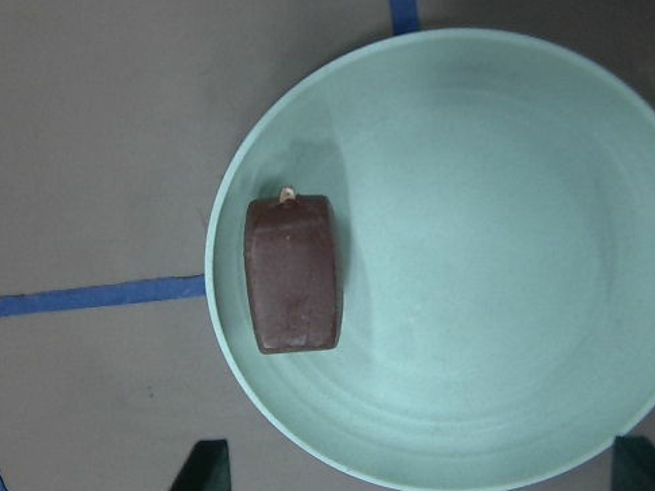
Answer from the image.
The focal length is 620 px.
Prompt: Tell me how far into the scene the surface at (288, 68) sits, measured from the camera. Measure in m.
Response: 0.250

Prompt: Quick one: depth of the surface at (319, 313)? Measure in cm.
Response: 23.5

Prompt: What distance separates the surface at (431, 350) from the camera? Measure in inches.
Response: 11.0

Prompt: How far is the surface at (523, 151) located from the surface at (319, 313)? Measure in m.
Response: 0.104

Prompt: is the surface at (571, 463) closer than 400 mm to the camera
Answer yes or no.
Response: Yes.

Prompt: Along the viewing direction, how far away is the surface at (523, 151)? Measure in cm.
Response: 24.7

